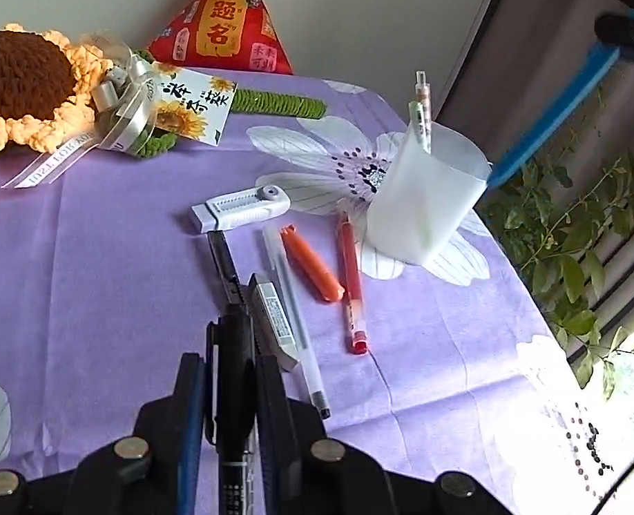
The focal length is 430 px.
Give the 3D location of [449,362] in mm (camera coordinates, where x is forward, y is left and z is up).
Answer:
(290, -97, -74)

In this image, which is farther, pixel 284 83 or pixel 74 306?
pixel 284 83

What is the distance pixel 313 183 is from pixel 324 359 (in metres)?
0.175

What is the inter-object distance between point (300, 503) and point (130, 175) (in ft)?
0.971

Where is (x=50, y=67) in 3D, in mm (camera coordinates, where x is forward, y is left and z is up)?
(271, 211, 160)

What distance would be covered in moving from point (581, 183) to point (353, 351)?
0.660 meters

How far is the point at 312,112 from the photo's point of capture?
0.449m

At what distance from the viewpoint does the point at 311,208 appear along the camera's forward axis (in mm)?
351

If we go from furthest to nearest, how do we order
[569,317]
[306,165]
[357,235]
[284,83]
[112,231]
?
[569,317] > [284,83] > [306,165] > [357,235] > [112,231]

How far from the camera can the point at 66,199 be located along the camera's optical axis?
0.267 metres

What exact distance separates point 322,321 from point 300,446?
195 mm

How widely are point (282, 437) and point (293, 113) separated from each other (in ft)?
1.335

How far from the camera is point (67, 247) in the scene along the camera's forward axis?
24.1 centimetres

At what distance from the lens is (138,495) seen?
66mm

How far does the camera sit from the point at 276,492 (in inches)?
2.84

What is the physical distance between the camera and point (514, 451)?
258 millimetres

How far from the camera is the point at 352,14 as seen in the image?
0.684 meters

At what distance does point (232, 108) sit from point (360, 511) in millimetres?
399

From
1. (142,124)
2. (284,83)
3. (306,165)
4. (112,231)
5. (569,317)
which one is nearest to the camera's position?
(112,231)

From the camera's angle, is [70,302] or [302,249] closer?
[70,302]

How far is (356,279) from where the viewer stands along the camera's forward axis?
304 mm

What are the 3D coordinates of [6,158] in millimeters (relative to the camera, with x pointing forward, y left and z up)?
(271, 249, 84)

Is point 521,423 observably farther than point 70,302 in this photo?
Yes
